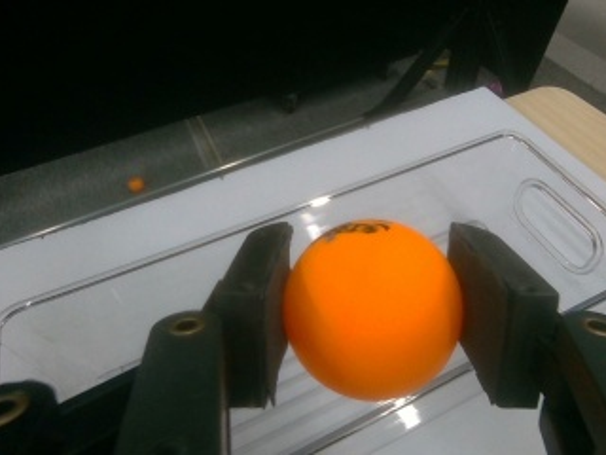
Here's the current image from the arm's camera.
If you measured from the camera, would the orange ball at [372, 308] or point [258, 52] be closer? Answer: orange ball at [372, 308]
does point [243, 177] sit further than 0.6 metres away from the lens
Reply YES or NO. Answer: NO.
Which is at less depth: point [372, 162] or point [144, 190]? Answer: point [372, 162]
What's the z-distance of point [599, 370] from the camera? In meters, please. Just the number. Answer: 0.053
Not the pixel distance, the real one: how far is the orange ball at [372, 308] from point [144, 190]? In meters, please. Just the number. Answer: 1.267
